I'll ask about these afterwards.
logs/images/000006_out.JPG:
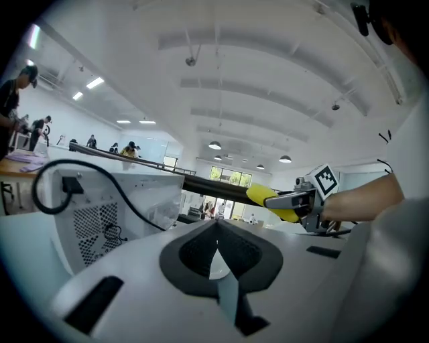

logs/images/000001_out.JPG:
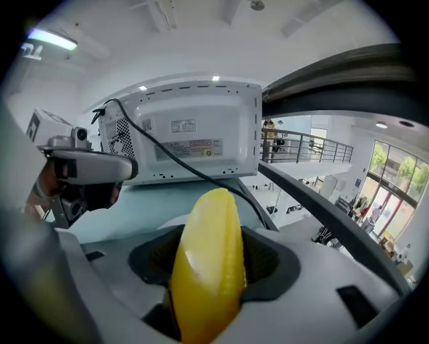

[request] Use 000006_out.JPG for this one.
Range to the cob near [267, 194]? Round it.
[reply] 23 centimeters
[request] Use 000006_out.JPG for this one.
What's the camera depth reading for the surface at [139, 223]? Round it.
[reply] 19 centimeters
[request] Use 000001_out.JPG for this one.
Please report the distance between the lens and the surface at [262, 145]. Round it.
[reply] 233 centimeters
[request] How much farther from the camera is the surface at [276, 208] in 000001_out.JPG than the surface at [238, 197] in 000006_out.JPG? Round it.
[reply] 284 centimeters
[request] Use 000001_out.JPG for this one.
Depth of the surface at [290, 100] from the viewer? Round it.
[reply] 14 centimeters
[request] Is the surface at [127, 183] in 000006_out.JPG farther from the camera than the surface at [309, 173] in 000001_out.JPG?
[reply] No
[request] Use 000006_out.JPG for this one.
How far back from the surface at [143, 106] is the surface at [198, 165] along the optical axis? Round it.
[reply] 504 centimeters
